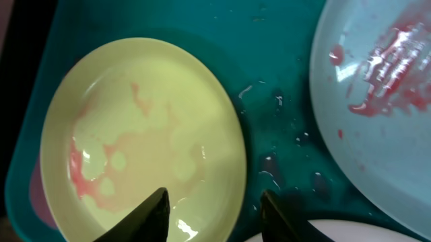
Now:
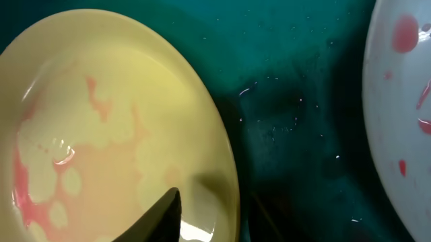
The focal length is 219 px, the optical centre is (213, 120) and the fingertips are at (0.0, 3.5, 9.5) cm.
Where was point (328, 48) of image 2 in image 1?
[297, 63]
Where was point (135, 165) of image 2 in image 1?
[169, 147]
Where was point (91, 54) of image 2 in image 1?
[134, 66]
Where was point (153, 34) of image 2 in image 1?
[187, 54]
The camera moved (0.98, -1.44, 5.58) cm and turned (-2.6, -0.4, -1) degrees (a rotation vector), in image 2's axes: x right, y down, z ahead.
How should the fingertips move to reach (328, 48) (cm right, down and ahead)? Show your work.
Same point in image 1: (297, 63)
Lens distortion: small
With the camera's turn undone = (297, 63) rotated by (2.6, 0.4, 1) degrees = (301, 54)
Disparity in x = 301 − 328 = -27 px
Pixels from centre = 301 − 213 = 88 px
Depth = (focal length × move right − pixels from centre × move ahead) ÷ disparity = (219 × 0.98 − 88 × 5.58) ÷ (-27) = (214.62 − 491.04) ÷ (-27) = -276.42 ÷ (-27) = 10.2 cm
Right of the camera = (x − centre x) × depth ÷ focal length = (328 − 213) × 10.2 ÷ 219 = 5.4 cm
Down from the camera = (y − centre y) × depth ÷ focal length = (48 − 120) × 10.2 ÷ 219 = -3.4 cm
From the fingertips = (right, down, depth) − fingertips = (5.4, -3.4, 10.2) − (0.0, 3.5, 9.5) = (5.4, -6.9, 0.7) cm
Is that point where the fingertips would close? no
